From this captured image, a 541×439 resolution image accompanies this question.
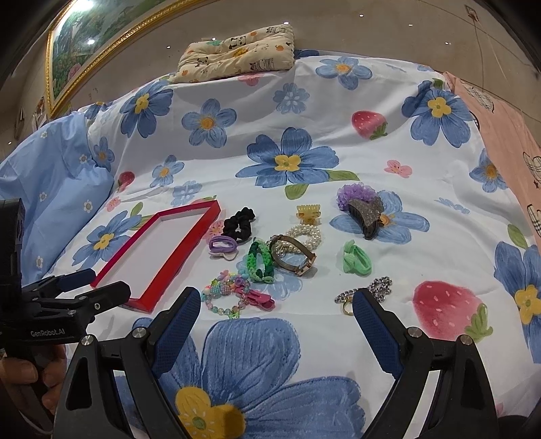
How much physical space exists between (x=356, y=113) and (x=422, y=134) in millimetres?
214

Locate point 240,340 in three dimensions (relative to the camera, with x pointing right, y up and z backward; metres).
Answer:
(-0.034, -0.107, -0.182)

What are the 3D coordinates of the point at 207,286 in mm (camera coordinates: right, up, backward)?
(-96, -78, -278)

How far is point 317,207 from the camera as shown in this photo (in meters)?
0.35

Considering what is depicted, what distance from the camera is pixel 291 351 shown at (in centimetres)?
17.1

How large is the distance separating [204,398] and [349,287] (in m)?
0.21

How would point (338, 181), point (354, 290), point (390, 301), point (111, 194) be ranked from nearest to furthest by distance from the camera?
1. point (390, 301)
2. point (354, 290)
3. point (338, 181)
4. point (111, 194)

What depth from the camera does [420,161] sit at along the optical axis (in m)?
0.45

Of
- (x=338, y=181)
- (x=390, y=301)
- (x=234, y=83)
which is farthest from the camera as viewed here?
(x=234, y=83)

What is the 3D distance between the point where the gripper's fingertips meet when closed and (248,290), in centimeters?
13.5

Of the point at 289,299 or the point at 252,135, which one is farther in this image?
the point at 252,135

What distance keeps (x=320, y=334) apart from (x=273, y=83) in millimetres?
656

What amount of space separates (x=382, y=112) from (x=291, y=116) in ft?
0.94

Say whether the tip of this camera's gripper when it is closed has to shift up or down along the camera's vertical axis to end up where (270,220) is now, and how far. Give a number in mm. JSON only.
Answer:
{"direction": "up", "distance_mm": 57}

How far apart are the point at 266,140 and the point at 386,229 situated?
17.67 inches

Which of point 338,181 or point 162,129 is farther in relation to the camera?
point 162,129

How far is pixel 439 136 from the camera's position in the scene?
1.333ft

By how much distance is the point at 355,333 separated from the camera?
0.602 ft

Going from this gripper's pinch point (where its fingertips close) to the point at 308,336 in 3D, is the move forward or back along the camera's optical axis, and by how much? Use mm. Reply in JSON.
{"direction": "forward", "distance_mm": 52}

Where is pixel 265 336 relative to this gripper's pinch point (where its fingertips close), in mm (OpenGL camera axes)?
(-10, -65, -53)

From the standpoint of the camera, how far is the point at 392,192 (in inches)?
14.93

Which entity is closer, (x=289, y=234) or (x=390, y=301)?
(x=390, y=301)

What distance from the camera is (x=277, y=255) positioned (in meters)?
0.31

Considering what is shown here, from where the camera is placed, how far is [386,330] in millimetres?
72

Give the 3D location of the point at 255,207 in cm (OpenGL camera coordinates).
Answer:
(-4.0, 5.0, -43.0)

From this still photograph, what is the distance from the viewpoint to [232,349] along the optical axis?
0.579ft

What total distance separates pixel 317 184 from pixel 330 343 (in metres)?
0.36
